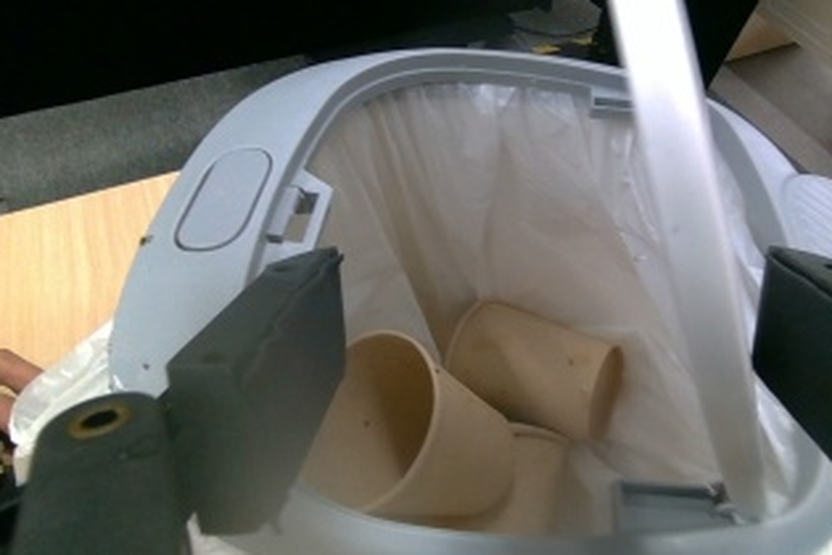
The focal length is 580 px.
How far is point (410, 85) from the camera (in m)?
0.229
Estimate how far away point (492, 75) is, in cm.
23.0
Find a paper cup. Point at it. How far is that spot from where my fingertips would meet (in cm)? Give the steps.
Where the fingertips would meet: pixel (543, 278), depth ≈ 11.2 cm
Paper cup: pixel (542, 371), depth ≈ 29.9 cm
Forward = object depth - fingertip depth = 29.9 - 11.2 = 18.7 cm
Right of the fingertips ≈ 1.4 cm
Down from the fingertips ≈ 5.9 cm
Total distance = sqrt(forward^2 + right^2 + down^2) = sqrt(18.7^2 + 1.4^2 + 5.9^2) = 19.7 cm
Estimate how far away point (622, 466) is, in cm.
30.1
